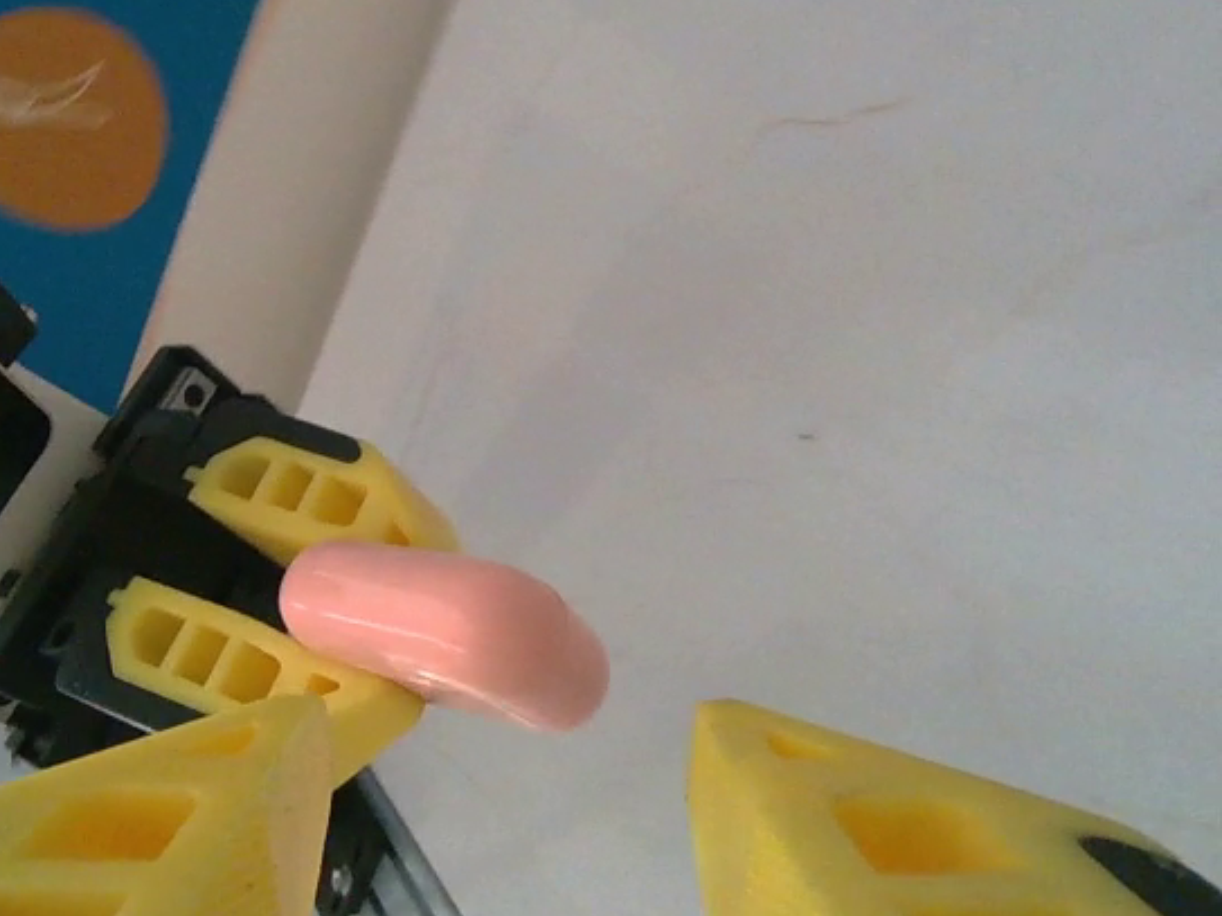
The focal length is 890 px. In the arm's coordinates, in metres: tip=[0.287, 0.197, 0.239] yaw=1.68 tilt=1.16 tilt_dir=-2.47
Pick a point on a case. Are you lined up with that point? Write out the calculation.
Case: at (446, 635)
Spot straight below the gripper: (1207, 785)
Offset right in the image ~ -0.040 m
Offset up in the image ~ 0.018 m
Image right, in the arm's axes = (cos(yaw), sin(yaw)) = (cos(1.68), sin(1.68)) = (-0.109, 0.994)
Image up, in the arm's axes = (-sin(yaw), cos(yaw)) = (-0.994, -0.109)
Move = offset right * image right + offset up * image up = -0.040 * (-0.109, 0.994) + 0.018 * (-0.994, -0.109) = (-0.014, -0.042) m
New position = tip + move = (0.287, 0.197) + (-0.014, -0.042) = (0.273, 0.155) m
Distance to move = sqrt((-0.014)**2 + (-0.042)**2) = 0.044 m
Lined up (within 0.02 m)? 0.044 >= 0.02, so no
